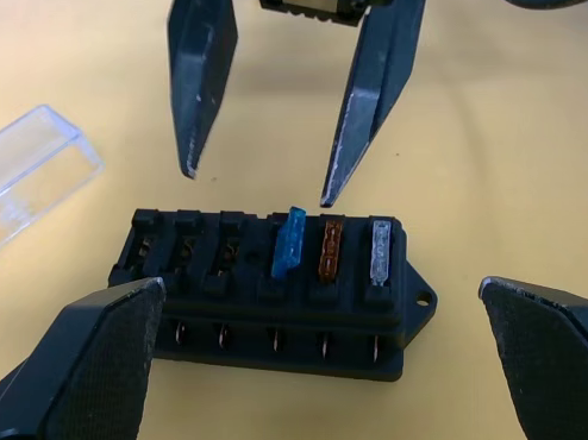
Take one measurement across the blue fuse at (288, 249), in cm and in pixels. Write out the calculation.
True size ≈ 2.1 cm
Edge pixels: (284, 277), (295, 208)
Size in the image = √((295 - 284)² + (277 - 208)²) = 70 px
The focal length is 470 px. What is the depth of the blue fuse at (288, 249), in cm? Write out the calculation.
Distance = focal length · true size / size in the image = 470 · 2.1 / 70 = 14.1 cm
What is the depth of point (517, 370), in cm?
8.8
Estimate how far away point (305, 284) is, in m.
0.130
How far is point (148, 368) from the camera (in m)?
0.093
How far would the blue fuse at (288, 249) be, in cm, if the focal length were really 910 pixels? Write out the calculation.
Distance = focal length · true size / size in the image = 910 · 2.1 / 70 = 27.3 cm
